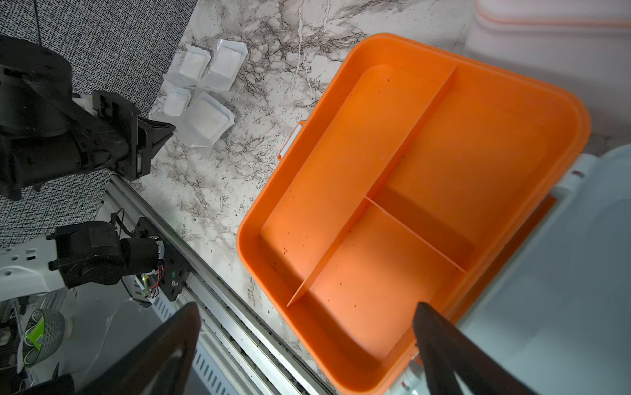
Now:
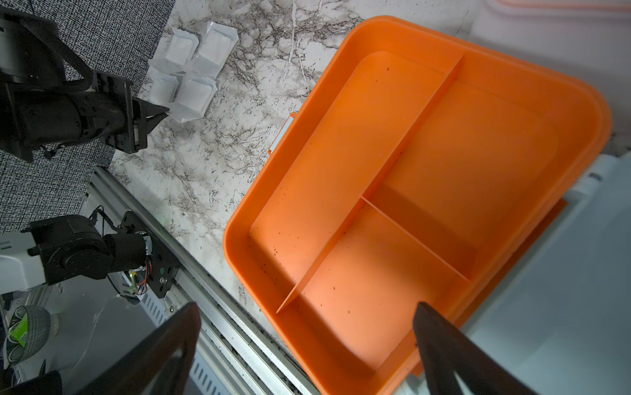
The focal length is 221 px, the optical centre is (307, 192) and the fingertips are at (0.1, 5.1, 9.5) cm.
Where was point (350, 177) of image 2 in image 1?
[354, 179]
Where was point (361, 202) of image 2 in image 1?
[364, 202]
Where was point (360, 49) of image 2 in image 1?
[362, 63]
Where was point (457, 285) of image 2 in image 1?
[456, 277]
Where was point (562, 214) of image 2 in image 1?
[551, 210]
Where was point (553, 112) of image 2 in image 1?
[540, 116]
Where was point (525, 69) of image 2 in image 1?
[512, 79]
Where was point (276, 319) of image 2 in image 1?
[287, 313]
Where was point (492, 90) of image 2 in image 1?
[484, 98]
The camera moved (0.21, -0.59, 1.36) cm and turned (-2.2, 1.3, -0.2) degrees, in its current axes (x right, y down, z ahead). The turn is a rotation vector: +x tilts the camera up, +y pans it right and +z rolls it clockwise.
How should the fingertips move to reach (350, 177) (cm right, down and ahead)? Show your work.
Match in image 1: (354, 179)
Lens distortion: small
Without the rotation = (354, 179) rotated by (2.2, -1.3, 0.2) degrees = (349, 171)
Parallax in y = 171 - 177 = -6 px, too small to triangulate
Depth: about 18.0 cm
Right of the camera = (x - centre x) * depth / focal length = (350 - 307) * 18.0 / 221 = 3.5 cm
Down from the camera = (y - centre y) * depth / focal length = (177 - 192) * 18.0 / 221 = -1.2 cm
Offset = (right, down, depth) - fingertips = (3.5, -1.2, 18.0) - (0.1, 5.1, 9.5) = (3.4, -6.3, 8.5) cm
Would the fingertips close on that exact spot? no
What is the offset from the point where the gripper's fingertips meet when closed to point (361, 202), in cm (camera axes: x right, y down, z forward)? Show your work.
Match in image 1: (364, 202)
Lens distortion: small
Without the rotation = (364, 202) rotated by (2.2, -1.3, 0.2) degrees = (359, 194)
Parallax in y = 194 - 202 = -8 px, too small to triangulate
Depth: about 16.4 cm
Right of the camera = (x - centre x) * depth / focal length = (361 - 307) * 16.4 / 221 = 4.0 cm
Down from the camera = (y - centre y) * depth / focal length = (202 - 192) * 16.4 / 221 = 0.7 cm
Offset = (right, down, depth) - fingertips = (4.0, 0.7, 16.4) - (0.1, 5.1, 9.5) = (3.9, -4.4, 6.9) cm
Would the fingertips close on that exact spot? no
